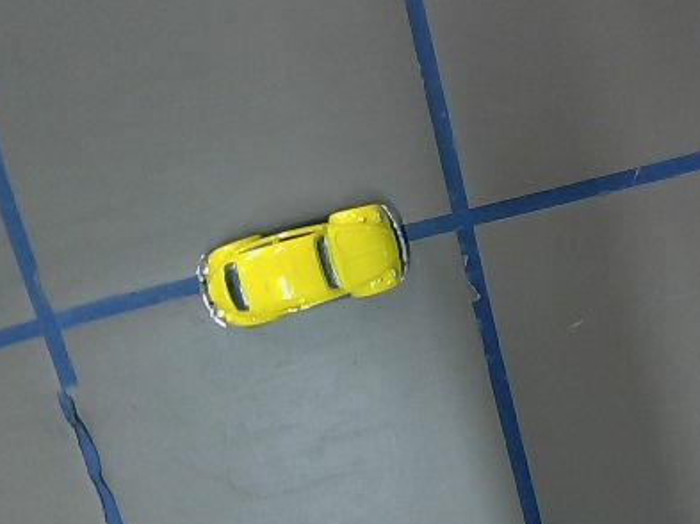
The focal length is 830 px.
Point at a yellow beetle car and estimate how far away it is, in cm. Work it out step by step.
Pixel: (257, 278)
Edges: (201, 294), (404, 240)
Apparent size = √((404 − 201)² + (294 − 240)²) = 210 px
Actual size ≈ 11.5 cm
Depth = focal length × actual size / apparent size = 830 × 11.5 / 210 = 45.5 cm
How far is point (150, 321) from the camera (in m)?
0.470
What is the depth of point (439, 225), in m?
0.467
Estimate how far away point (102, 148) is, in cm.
45.1
